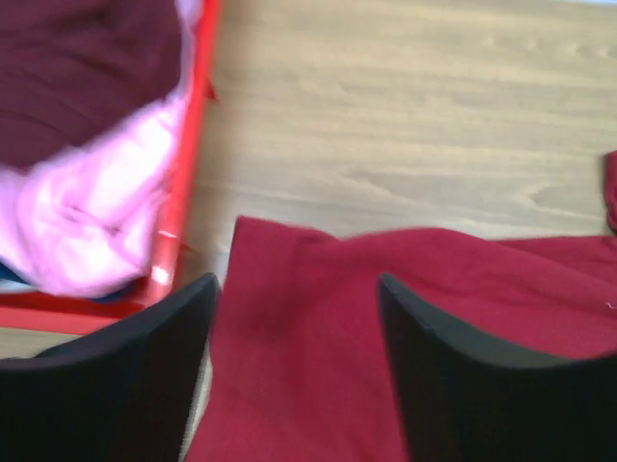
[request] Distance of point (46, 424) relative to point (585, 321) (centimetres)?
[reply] 42.1 cm
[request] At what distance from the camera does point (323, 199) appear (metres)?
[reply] 0.361 m
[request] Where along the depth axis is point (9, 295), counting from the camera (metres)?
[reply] 0.292 m
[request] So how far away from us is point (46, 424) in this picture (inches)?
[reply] 2.3 in
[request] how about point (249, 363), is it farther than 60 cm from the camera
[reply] no
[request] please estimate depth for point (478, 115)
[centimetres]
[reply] 38.5 cm
